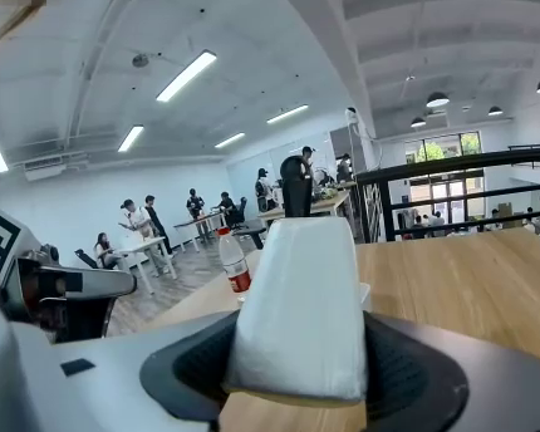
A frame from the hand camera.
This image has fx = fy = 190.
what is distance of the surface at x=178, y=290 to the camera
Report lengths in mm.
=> 2598 mm
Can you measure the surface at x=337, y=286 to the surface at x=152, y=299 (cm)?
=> 325.5 cm
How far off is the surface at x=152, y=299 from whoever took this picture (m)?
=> 2.520 m
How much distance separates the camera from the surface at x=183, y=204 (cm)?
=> 547.9 cm
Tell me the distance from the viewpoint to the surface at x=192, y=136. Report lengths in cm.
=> 578.4 cm
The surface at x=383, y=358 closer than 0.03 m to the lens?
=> no
